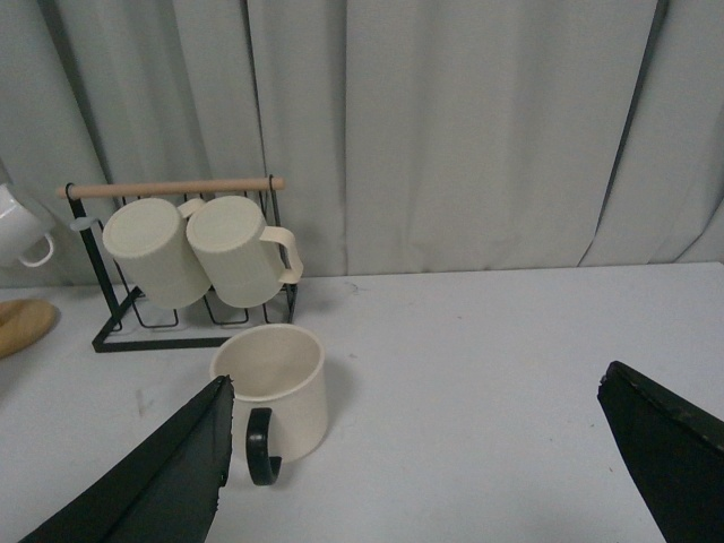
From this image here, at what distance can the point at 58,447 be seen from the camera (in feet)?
1.324

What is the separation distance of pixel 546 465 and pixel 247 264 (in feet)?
1.058

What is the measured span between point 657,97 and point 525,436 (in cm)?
40.0

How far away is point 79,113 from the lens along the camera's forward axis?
506 millimetres

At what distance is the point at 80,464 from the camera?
0.386m

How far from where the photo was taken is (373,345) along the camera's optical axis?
0.516 meters

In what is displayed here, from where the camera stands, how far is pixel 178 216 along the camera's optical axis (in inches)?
16.91

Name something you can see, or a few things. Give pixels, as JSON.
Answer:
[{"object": "cup", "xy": [277, 386]}]

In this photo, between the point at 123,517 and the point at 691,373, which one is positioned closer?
the point at 123,517

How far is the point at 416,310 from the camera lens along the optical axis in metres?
0.572

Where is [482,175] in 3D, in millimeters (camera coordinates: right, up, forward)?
(147, 124, 551)

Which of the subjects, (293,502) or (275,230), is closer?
(293,502)

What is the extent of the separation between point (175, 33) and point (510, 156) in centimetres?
39.4

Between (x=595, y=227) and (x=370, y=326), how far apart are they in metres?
0.334

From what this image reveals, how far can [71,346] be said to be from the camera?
529mm

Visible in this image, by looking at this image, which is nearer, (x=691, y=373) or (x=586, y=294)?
(x=691, y=373)

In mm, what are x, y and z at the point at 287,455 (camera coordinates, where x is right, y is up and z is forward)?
(-63, -152, 381)

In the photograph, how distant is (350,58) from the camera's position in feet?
1.524
